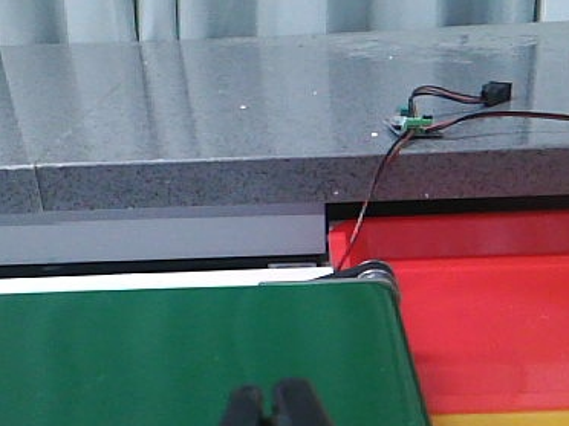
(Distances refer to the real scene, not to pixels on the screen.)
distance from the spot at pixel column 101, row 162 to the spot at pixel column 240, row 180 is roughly 10.7 centimetres
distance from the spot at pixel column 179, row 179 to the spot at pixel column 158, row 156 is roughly 2.7 centimetres
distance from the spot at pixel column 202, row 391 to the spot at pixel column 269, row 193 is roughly 25.8 centimetres
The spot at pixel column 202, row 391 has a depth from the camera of 33.5 centimetres.
